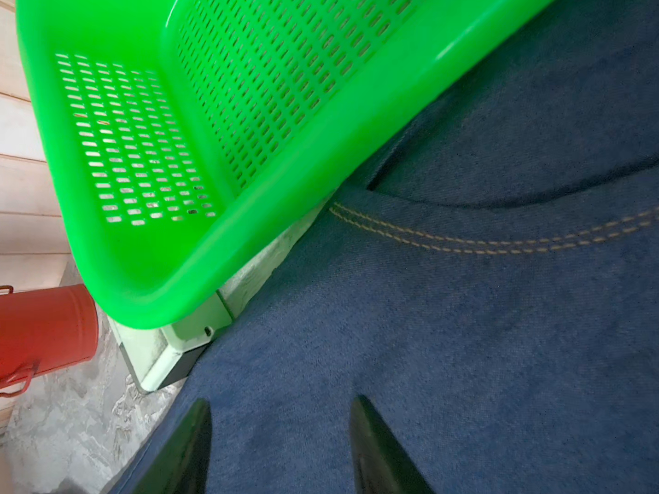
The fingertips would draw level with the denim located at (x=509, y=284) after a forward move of 0.045 m.
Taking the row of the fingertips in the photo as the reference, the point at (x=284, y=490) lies below it.
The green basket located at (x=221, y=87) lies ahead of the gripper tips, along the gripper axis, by 0.177 m.
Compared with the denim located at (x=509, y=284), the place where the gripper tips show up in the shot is lower.
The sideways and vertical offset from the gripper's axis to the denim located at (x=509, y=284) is 0.093 m right and 0.015 m up.
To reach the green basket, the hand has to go left.
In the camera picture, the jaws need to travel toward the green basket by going up.
